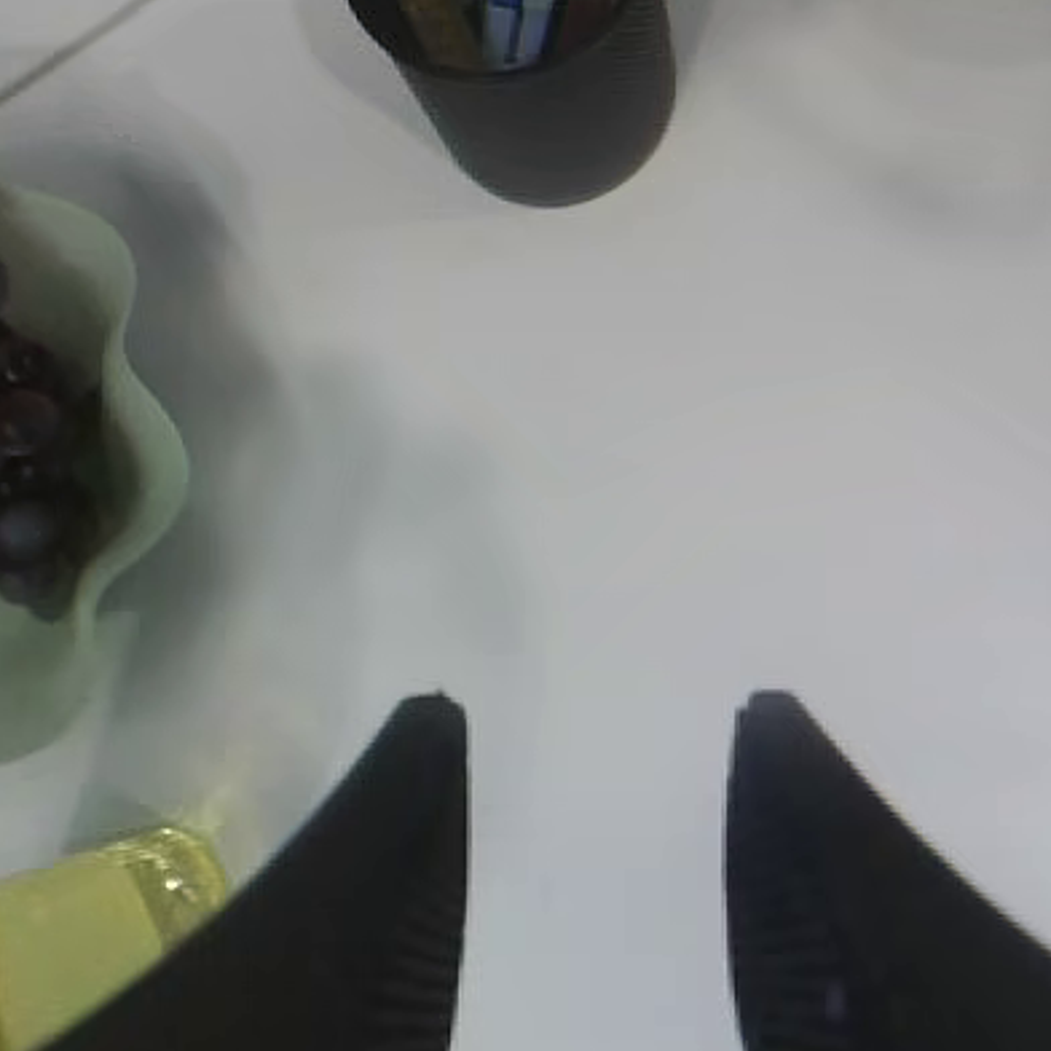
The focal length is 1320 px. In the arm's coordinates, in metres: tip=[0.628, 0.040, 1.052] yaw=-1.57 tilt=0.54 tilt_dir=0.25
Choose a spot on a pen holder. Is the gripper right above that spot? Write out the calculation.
Pen holder: pixel (548, 95)
Going straight down, the gripper lands at: (717, 688)
Gap right in the picture ≈ -0.040 m
Gap up in the picture ≈ 0.154 m
Picture right, in the arm's axes = (cos(yaw), sin(yaw)) = (cos(-1.57), sin(-1.57)) = (0.001, -1.000)
Picture up, in the arm's axes = (-sin(yaw), cos(yaw)) = (1.000, 0.001)
Move = gap right · picture right + gap up · picture up = -0.040 · (0.001, -1.000) + 0.154 · (1.000, 0.001) = (0.154, 0.040) m
Target = tip + move = (0.628, 0.040) + (0.154, 0.040) = (0.782, 0.080) m
Distance to move = √(0.154² + 0.040²) = 0.159 m
Lined up (within 0.02 m)? 0.159 ≥ 0.02, so no
